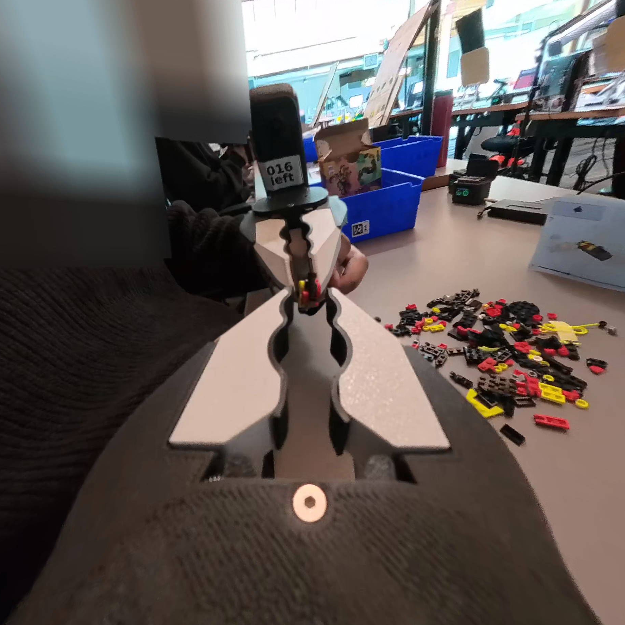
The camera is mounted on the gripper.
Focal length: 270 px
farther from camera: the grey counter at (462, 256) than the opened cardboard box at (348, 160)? No.
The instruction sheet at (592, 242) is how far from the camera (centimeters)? Around 35.5 cm.
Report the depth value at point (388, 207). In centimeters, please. Around 57.6 cm.
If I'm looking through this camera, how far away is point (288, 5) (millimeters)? Around 4727 mm.
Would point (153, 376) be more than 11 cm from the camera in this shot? Yes.
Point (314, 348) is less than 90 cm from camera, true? Yes.
